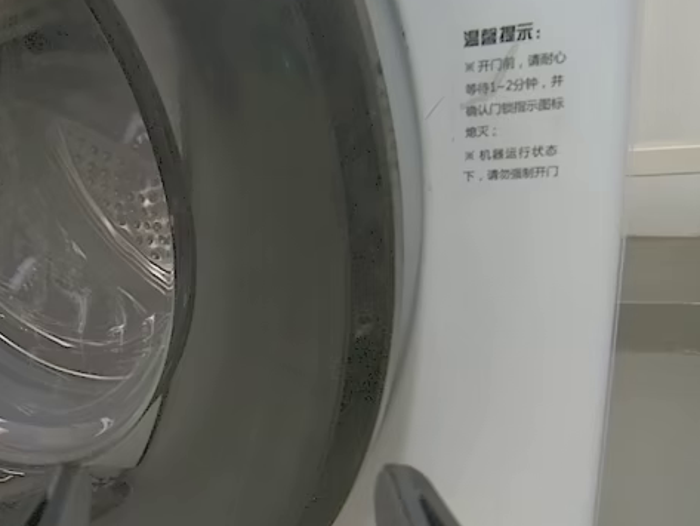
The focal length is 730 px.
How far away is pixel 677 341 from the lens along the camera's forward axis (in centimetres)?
104.2

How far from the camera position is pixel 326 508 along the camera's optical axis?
0.281 metres

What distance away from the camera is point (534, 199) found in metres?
0.257

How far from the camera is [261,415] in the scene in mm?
275

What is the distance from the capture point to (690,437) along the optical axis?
0.863 metres

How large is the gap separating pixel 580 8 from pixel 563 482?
161 mm

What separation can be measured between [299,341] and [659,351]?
35.48 inches

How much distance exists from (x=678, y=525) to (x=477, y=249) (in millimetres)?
593

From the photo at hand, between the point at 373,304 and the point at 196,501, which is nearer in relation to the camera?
the point at 373,304

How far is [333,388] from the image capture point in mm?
257

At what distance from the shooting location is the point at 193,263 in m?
0.270

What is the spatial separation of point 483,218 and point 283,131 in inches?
2.91

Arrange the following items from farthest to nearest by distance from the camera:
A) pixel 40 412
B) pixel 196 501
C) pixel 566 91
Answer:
1. pixel 40 412
2. pixel 196 501
3. pixel 566 91

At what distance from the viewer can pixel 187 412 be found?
0.293 meters

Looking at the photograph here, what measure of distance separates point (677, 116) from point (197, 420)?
3.347ft

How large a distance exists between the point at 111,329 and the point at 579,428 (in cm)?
23.1

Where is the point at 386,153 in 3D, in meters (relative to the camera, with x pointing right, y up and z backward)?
(0.010, 0.031, -0.235)

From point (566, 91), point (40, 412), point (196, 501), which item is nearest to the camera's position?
point (566, 91)

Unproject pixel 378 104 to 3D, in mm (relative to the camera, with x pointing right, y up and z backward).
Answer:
(7, 45, -233)

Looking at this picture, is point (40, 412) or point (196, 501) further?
point (40, 412)

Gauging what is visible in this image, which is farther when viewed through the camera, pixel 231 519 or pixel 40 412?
pixel 40 412

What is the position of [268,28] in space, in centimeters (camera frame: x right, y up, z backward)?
(-2.5, 6.5, -22.6)

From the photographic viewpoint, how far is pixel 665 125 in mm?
1158
